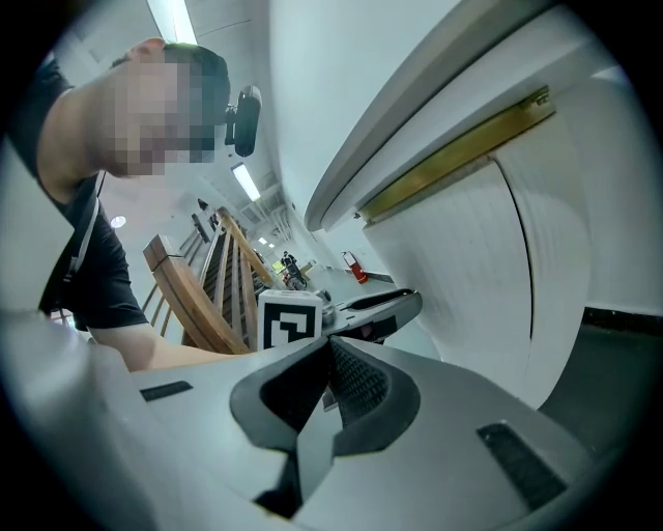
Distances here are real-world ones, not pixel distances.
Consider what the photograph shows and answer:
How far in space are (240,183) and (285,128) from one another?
121.1 centimetres

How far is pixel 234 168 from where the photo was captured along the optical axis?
1673 mm

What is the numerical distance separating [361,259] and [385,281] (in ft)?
1.396

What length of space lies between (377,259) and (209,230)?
5165 mm

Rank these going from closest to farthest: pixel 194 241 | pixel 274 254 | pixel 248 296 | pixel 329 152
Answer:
pixel 329 152 → pixel 248 296 → pixel 194 241 → pixel 274 254

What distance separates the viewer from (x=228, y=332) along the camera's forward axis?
0.719 metres

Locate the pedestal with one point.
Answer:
(466, 271)

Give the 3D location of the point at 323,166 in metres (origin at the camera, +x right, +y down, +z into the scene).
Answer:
(-0.071, -0.824, 1.198)

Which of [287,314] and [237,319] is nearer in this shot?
[287,314]

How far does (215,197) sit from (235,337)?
235.0cm

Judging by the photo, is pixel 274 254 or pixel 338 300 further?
pixel 274 254

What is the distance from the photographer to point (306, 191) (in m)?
1.975

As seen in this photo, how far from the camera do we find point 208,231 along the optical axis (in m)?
4.106

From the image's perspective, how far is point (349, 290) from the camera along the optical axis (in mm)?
2057

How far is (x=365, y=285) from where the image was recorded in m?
1.871

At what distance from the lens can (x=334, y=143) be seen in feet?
2.931

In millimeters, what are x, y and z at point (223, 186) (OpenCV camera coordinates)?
(-1846, -1324, 2189)

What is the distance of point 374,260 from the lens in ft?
5.093
